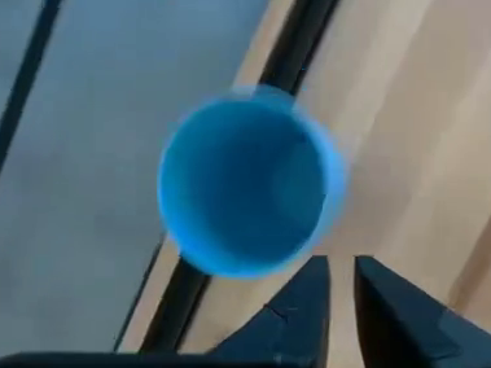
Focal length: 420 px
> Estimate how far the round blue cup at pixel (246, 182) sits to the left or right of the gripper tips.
Left 48mm.
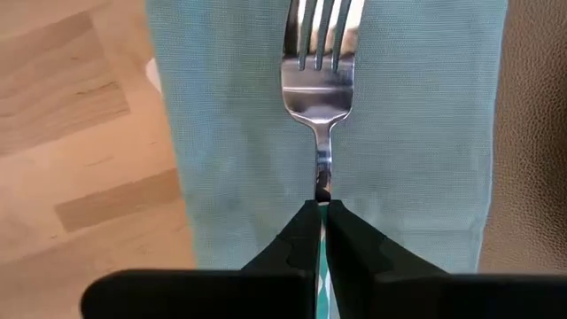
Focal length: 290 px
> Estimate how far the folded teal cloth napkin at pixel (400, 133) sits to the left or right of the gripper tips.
Right 39mm.
